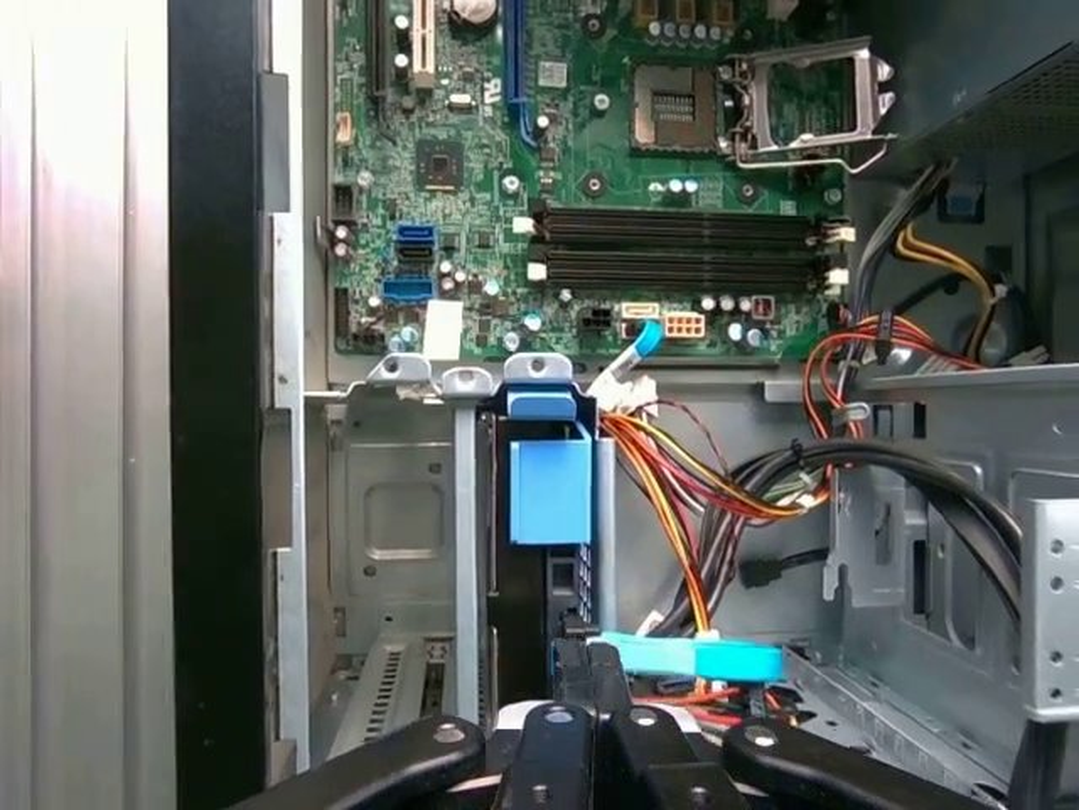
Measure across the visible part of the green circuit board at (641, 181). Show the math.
True size ≈ 24.0 cm
Opposite edges: (334, 181), (843, 181)
Size in pixels = 843 - 334 = 509 px
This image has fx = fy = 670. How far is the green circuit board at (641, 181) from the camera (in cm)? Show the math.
Distance = focal length * true size / size in pixels = 670 * 24.0 / 509 = 31.6 cm
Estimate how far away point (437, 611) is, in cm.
31.6
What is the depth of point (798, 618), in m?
0.338
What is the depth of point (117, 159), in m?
0.305
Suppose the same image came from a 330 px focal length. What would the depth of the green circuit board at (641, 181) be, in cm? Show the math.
Distance = focal length * true size / size in pixels = 330 * 24.0 / 509 = 15.6 cm
